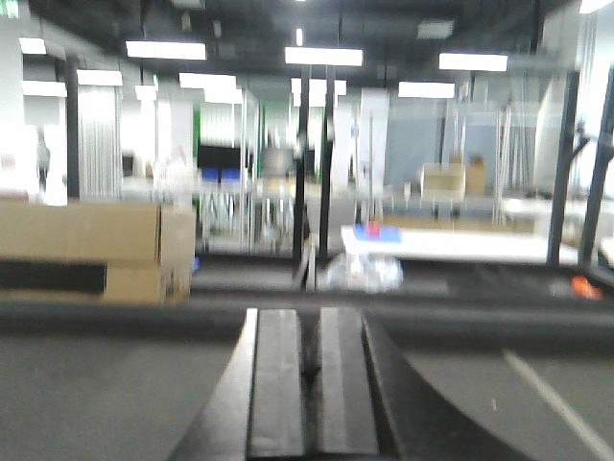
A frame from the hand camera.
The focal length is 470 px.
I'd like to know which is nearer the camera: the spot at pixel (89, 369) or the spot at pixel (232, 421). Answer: The spot at pixel (232, 421)
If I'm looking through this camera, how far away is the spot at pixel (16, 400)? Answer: ~756mm
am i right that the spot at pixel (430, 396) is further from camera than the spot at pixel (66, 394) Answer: No
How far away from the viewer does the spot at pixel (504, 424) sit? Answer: ~735mm
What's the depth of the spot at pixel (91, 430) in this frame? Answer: ~689mm
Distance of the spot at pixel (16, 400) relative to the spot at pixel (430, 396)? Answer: ~868mm
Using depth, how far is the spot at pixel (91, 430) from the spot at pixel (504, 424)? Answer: ~614mm
